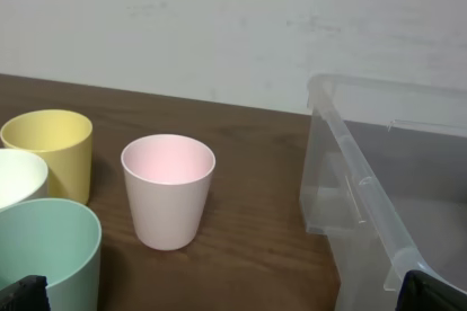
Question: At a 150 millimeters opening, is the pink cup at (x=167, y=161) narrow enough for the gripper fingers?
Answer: yes

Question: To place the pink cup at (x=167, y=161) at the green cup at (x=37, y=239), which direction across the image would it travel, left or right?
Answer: left

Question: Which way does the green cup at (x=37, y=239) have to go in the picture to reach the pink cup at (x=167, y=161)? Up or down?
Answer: up

